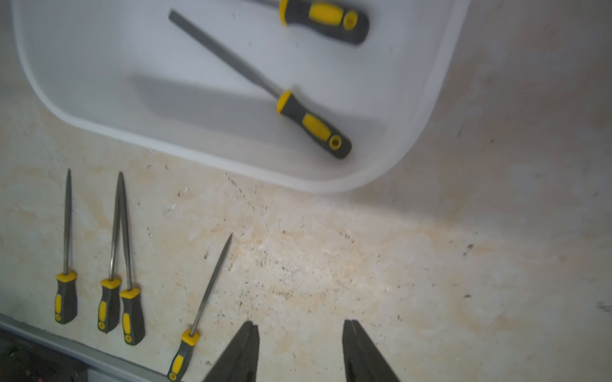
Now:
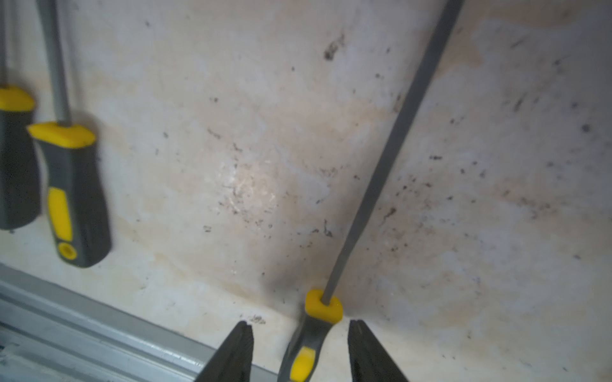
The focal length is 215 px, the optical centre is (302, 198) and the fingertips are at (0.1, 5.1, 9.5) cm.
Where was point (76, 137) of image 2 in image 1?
[133, 293]
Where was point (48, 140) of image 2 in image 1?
[124, 297]
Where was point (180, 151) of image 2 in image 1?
[167, 291]
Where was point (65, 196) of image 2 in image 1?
[128, 316]
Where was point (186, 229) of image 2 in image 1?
[172, 321]
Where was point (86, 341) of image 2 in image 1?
out of view
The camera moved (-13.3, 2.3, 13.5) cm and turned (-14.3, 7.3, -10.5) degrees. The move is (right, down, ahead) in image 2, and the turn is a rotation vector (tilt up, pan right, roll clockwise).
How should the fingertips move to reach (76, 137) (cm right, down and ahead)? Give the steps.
Same point in image 1: (133, 293)
Lens distortion: small, but non-square pixels can throw off triangulation
Depth ≈ 7.9 cm
Right of the camera ≈ -8.4 cm
Down from the camera ≈ -2.1 cm
Offset = (right, down, depth) - fingertips = (-8.4, -2.1, 7.9) - (0.1, 5.1, 9.5) = (-8.5, -7.2, -1.6) cm
Between the fingers? no
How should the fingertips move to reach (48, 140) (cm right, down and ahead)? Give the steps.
Same point in image 1: (124, 297)
Lens distortion: small, but non-square pixels can throw off triangulation
Depth ≈ 7.7 cm
Right of the camera = (x - centre x) × depth / focal length = (48 - 302) × 7.7 / 215 = -9.1 cm
Down from the camera = (y - centre y) × depth / focal length = (140 - 198) × 7.7 / 215 = -2.1 cm
Offset = (right, down, depth) - fingertips = (-9.1, -2.1, 7.7) - (0.1, 5.1, 9.5) = (-9.2, -7.2, -1.8) cm
Between the fingers? no
